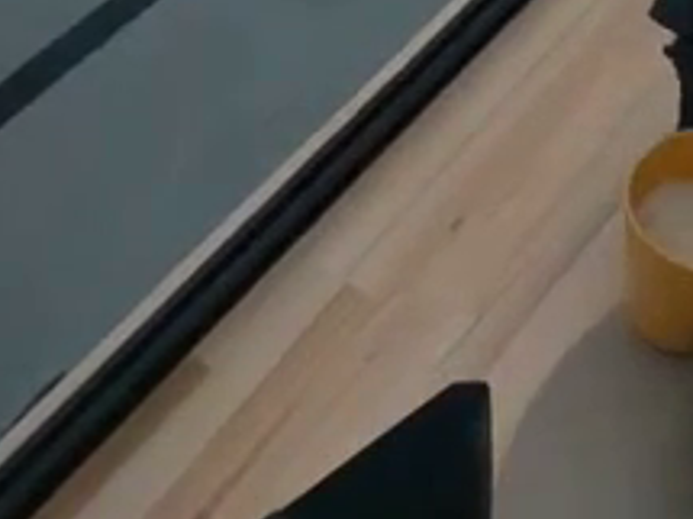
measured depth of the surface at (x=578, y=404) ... 505 millimeters
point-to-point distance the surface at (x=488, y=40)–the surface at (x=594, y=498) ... 300 millimeters
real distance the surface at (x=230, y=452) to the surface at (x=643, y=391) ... 202 millimeters
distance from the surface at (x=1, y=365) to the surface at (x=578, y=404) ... 1204 millimeters
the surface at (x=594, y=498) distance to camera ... 479 millimeters
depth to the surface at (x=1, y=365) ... 1561 millimeters
